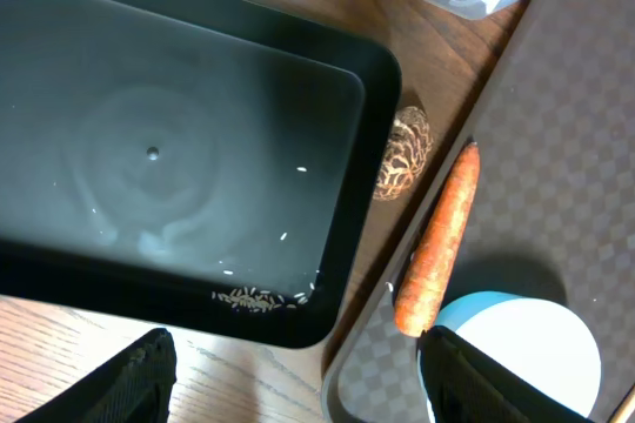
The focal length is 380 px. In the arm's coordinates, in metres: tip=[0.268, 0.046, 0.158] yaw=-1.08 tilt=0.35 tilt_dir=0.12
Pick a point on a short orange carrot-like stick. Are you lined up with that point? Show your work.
Short orange carrot-like stick: at (438, 253)
Spot straight below the gripper: (265, 230)
Error right in the image ≈ 0.113 m
Error up in the image ≈ -0.013 m
Image right, in the arm's axes = (cos(yaw), sin(yaw)) = (cos(-1.08), sin(-1.08)) = (0.471, -0.882)
Image up, in the arm's axes = (-sin(yaw), cos(yaw)) = (0.882, 0.471)
Move = error right × image right + error up × image up = 0.113 × (0.471, -0.882) + (-0.013) × (0.882, 0.471) = (0.042, -0.106) m
Target = tip + move = (0.268, 0.046) + (0.042, -0.106) = (0.310, -0.060) m
Distance to move = √(0.042² + (-0.106)²) = 0.114 m
Lined up (within 0.02 m)? 0.114 ≥ 0.02, so no
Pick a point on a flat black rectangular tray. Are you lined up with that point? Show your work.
Flat black rectangular tray: at (61, 71)
Spot straight below the gripper: (265, 230)
Error right in the image ≈ -0.124 m
Error up in the image ≈ 0.099 m
Image right, in the arm's axes = (cos(yaw), sin(yaw)) = (cos(-1.08), sin(-1.08)) = (0.471, -0.882)
Image up, in the arm's axes = (-sin(yaw), cos(yaw)) = (0.882, 0.471)
Move = error right × image right + error up × image up = -0.124 × (0.471, -0.882) + 0.099 × (0.882, 0.471) = (0.029, 0.156) m
Target = tip + move = (0.268, 0.046) + (0.029, 0.156) = (0.297, 0.202) m
Distance to move = √(0.029² + 0.156²) = 0.159 m
Lined up (within 0.02 m)? 0.159 ≥ 0.02, so no
